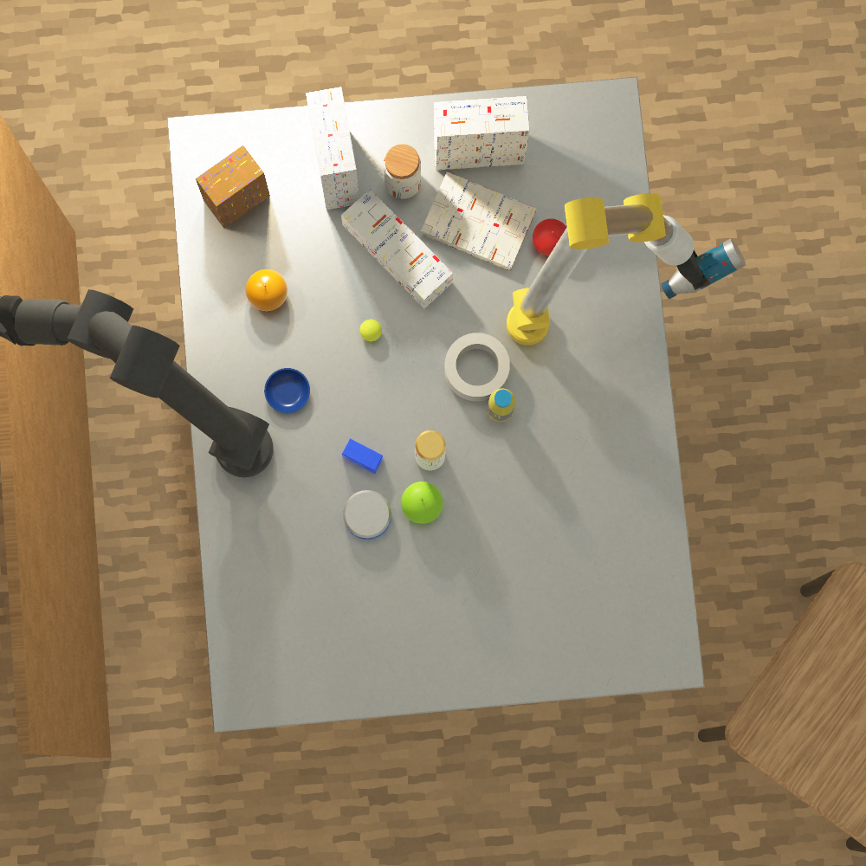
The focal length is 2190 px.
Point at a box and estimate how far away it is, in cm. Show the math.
Location: (233, 186)
Opposite edges: (207, 205), (259, 168)
Size in pixels = sqrt((259 - 207)^2 + (205 - 168)^2) = 64 px
True size: about 11.1 cm
Depth = focal length * true size / size in pixels = 2190 * 11.1 / 64 = 379.8 cm
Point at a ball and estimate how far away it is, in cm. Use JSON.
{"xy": [371, 330], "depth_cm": 390.6}
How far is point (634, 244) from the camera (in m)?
3.974
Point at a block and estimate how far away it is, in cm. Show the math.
Location: (362, 455)
Opposite edges: (346, 447), (380, 465)
Size in pixels = sqrt((380 - 346)^2 + (465 - 447)^2) = 38 px
True size: about 6.7 cm
Depth = focal length * true size / size in pixels = 2190 * 6.7 / 38 = 386.1 cm
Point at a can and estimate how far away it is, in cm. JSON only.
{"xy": [429, 449], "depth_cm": 377.8}
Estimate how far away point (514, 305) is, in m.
3.811
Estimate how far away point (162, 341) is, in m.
3.275
